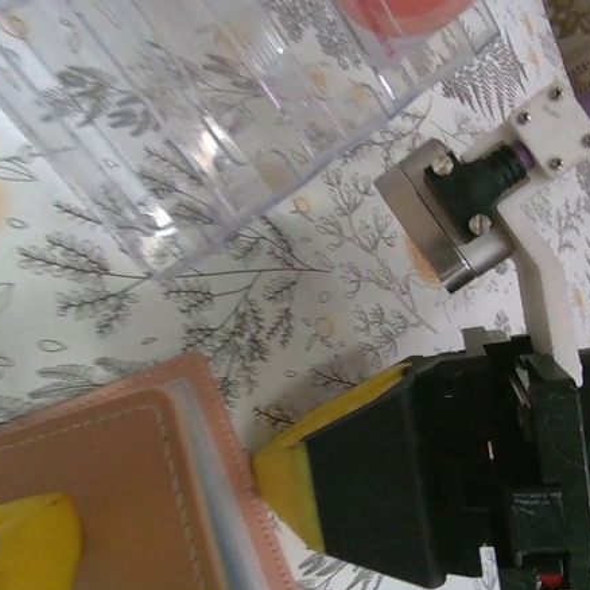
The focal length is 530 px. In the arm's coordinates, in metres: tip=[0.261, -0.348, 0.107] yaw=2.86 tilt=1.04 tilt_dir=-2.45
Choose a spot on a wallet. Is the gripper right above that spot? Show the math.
Wallet: at (183, 566)
Where the gripper would land: (134, 516)
Offset right in the image ≈ -0.015 m (measured parallel to the ground, though from here the point appears right of the landing spot)
Offset up in the image ≈ -0.009 m
Image right, in the arm's axes = (cos(yaw), sin(yaw)) = (cos(2.86), sin(2.86)) = (-0.961, 0.278)
Image up, in the arm's axes = (-sin(yaw), cos(yaw)) = (-0.278, -0.961)
Move = offset right × image right + offset up × image up = -0.015 × (-0.961, 0.278) + (-0.009) × (-0.278, -0.961) = (0.017, 0.004) m
Goal = tip + move = (0.261, -0.348) + (0.017, 0.004) = (0.278, -0.344) m
Length of the move = √(0.017² + 0.004²) = 0.017 m
Lined up (within 0.02 m)? 0.017 < 0.02, so yes
